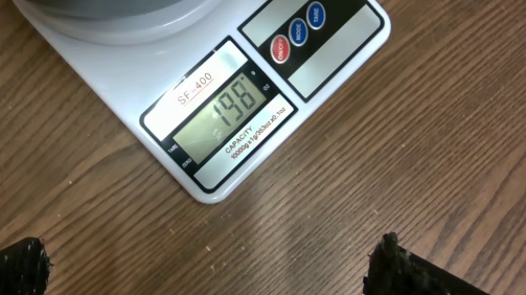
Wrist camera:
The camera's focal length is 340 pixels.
Say the depth of the scale at pixel column 213, row 70. I need it in cm. Round it. Just the number.
18
Is the gripper's aim off the scale at pixel column 213, row 70 by no more than 1 cm?
no
